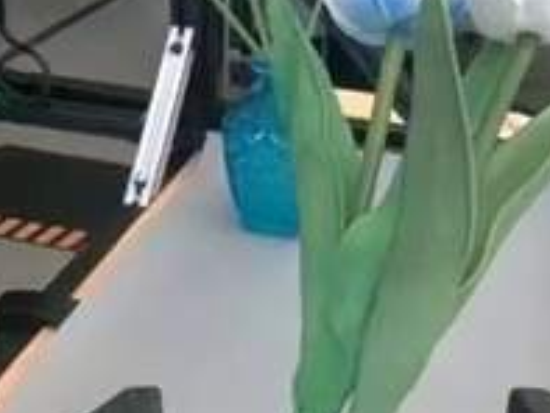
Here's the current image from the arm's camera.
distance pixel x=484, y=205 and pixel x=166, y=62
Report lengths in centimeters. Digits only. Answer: 57.2
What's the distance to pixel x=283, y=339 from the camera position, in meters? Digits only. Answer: 0.542
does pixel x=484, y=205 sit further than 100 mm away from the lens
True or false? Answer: True.
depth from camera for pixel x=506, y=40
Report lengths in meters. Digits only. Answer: 0.182
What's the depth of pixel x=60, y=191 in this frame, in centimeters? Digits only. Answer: 243.5
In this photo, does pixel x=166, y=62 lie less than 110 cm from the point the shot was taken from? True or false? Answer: True.
